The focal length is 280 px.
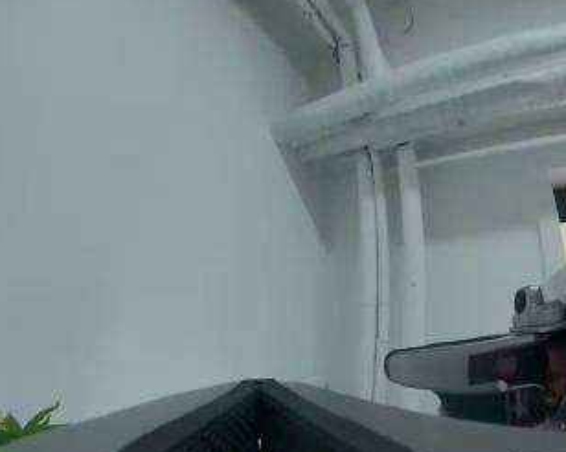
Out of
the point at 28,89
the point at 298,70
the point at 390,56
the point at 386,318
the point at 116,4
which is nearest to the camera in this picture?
the point at 28,89

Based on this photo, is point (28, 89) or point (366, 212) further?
point (366, 212)

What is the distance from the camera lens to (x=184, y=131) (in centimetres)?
87.5

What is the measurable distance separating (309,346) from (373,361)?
343mm

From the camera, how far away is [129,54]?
0.73 metres

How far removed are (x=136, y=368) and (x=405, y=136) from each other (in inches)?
52.64

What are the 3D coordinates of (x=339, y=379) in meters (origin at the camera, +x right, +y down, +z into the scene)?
(0.314, 0.823, 1.361)

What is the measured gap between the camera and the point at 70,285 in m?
0.53

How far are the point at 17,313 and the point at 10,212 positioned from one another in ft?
0.73

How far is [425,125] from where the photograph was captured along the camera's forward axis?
1104mm

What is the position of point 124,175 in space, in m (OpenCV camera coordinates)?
(-0.431, -0.144, 0.683)

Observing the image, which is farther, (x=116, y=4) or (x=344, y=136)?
(x=344, y=136)

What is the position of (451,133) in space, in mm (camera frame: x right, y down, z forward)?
(883, -492, 1327)

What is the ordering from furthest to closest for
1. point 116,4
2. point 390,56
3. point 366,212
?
point 390,56 → point 366,212 → point 116,4

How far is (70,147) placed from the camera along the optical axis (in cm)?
56.9

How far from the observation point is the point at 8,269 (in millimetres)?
422

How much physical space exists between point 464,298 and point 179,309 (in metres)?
1.18

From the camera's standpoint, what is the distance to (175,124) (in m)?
0.85

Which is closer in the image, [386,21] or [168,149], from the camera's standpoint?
[168,149]

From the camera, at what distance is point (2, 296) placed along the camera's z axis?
1.317 feet

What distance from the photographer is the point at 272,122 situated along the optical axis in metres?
1.31

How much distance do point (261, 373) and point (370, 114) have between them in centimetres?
121.5

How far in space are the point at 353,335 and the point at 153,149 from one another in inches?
50.36
